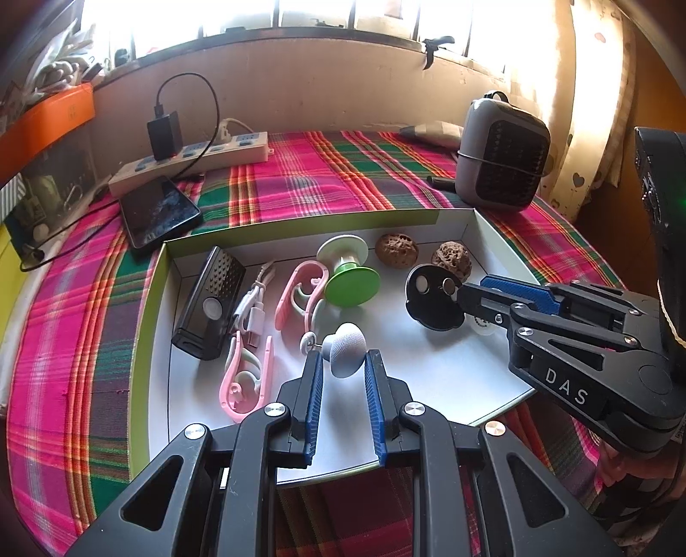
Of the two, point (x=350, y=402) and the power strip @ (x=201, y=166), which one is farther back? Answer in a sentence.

Between point (x=350, y=402) and the power strip @ (x=201, y=166), the more distant from the lens is the power strip @ (x=201, y=166).

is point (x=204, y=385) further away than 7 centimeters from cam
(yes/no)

Yes.

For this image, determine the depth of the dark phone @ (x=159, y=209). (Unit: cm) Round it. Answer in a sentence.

The distance between the lens and the dark phone @ (x=159, y=209) is 22 centimeters.

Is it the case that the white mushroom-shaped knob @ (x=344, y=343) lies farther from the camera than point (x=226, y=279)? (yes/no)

No.

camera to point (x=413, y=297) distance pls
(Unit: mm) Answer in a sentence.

The camera sees point (x=413, y=297) at a depth of 151 millimeters.

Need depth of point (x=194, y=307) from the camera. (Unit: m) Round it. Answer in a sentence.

Point (x=194, y=307) sits 0.12 meters from the camera.

